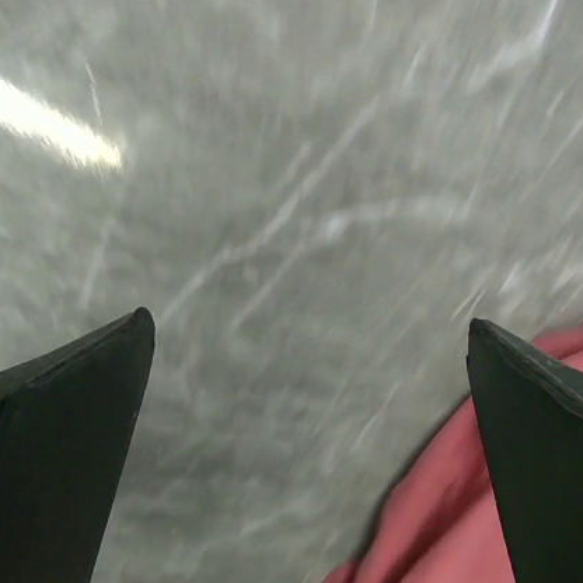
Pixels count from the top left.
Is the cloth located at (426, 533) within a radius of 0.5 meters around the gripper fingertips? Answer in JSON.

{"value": true}

